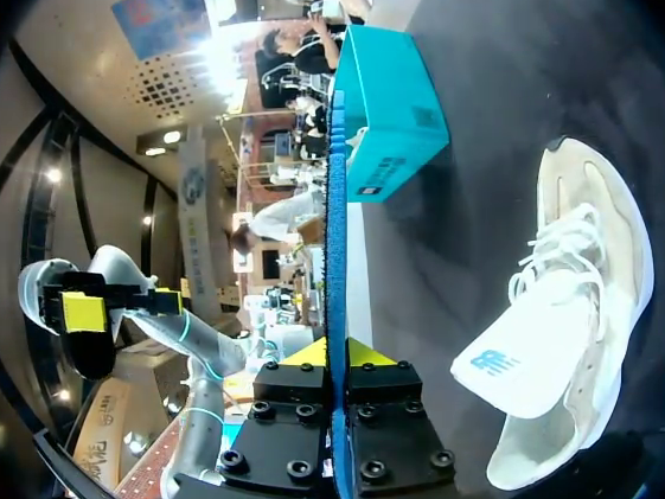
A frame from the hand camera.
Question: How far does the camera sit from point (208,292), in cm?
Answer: approx. 704.1 cm

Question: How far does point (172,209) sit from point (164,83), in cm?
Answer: approx. 406.4 cm

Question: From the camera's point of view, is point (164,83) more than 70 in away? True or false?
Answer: true

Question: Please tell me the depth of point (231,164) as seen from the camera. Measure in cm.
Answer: approx. 630.7 cm

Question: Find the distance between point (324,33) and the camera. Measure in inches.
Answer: approx. 50.9 in

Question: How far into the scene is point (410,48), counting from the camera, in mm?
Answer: approx. 365 mm

